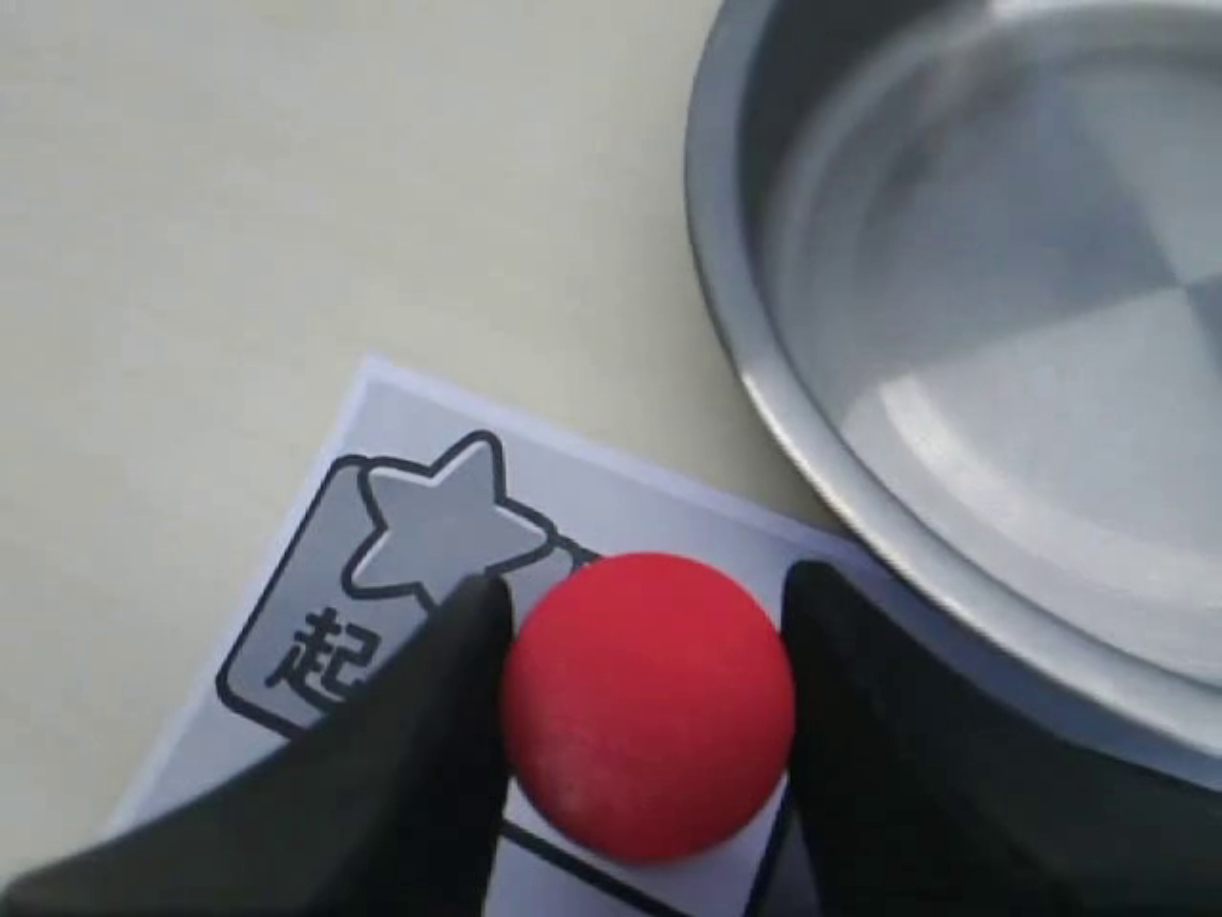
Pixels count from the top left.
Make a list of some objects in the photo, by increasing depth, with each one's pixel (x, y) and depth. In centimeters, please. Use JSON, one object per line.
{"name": "white card", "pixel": [421, 484], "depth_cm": 17.9}
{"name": "metal bowl", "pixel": [961, 262], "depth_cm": 18.4}

